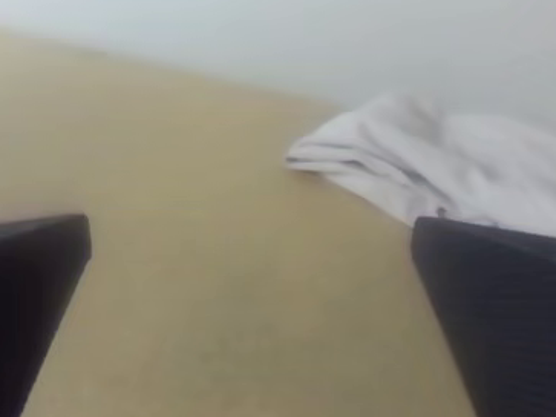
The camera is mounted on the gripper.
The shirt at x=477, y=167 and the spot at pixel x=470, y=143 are 0.052 m apart.
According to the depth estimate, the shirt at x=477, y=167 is 0.363 m from the camera.
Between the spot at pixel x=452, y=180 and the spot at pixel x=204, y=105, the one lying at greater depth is the spot at pixel x=204, y=105.
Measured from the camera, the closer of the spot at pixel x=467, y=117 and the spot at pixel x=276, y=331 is the spot at pixel x=276, y=331.
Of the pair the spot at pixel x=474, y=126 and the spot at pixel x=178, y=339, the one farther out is the spot at pixel x=474, y=126.
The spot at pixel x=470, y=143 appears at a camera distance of 0.407 m.
